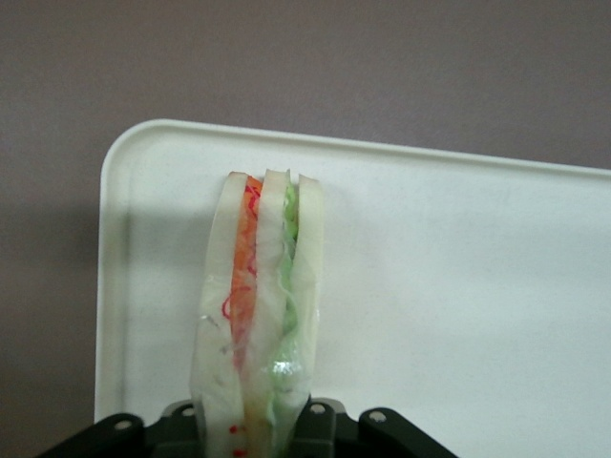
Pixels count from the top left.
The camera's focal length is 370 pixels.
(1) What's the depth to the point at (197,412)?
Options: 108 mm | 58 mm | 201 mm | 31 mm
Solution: 108 mm
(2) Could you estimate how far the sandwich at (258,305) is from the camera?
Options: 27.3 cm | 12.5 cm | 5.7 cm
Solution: 12.5 cm
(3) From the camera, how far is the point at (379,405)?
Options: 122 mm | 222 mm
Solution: 222 mm
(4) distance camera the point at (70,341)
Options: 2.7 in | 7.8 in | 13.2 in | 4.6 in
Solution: 7.8 in
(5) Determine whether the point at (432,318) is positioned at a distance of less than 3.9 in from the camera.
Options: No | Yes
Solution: No
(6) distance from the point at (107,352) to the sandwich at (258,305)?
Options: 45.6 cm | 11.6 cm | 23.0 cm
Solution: 11.6 cm
